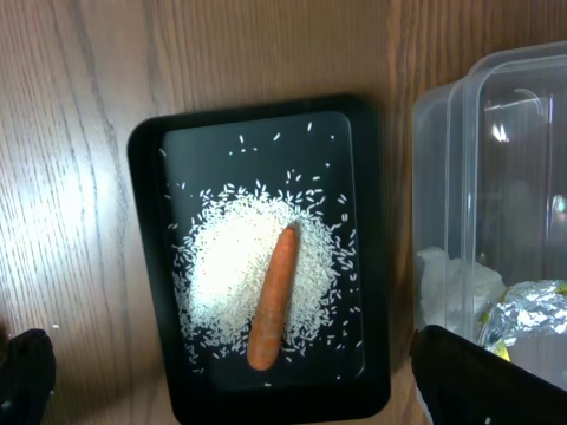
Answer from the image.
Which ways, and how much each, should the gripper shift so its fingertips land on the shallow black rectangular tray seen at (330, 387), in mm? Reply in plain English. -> For the tool tip to get to the shallow black rectangular tray, move it 96 millimetres to the right, 239 millimetres down and 184 millimetres forward.
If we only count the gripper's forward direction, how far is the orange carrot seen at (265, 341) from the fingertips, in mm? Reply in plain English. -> The remaining forward travel before the fingers are even with the orange carrot is 180 millimetres.
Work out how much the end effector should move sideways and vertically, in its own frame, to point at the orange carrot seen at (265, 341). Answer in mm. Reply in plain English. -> Aligning the claw with the orange carrot seen at (265, 341) in gripper coordinates takes 31 millimetres to the right and 176 millimetres down.
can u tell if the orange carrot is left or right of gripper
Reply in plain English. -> Aligning the TCP with the orange carrot requires a shift to the right.
